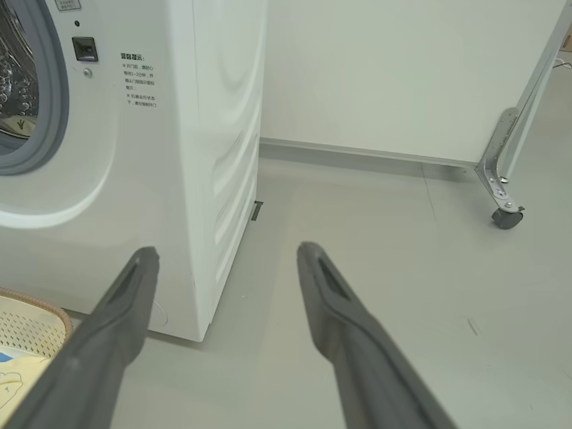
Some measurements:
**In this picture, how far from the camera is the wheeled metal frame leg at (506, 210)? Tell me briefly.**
That's 90.4cm.

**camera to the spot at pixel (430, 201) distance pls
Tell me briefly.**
Close to 99.6cm.

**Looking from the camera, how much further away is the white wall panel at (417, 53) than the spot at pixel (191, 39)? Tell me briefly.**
About 56.1cm further away.

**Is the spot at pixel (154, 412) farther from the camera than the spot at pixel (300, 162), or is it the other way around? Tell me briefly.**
The spot at pixel (300, 162), it's more distant.

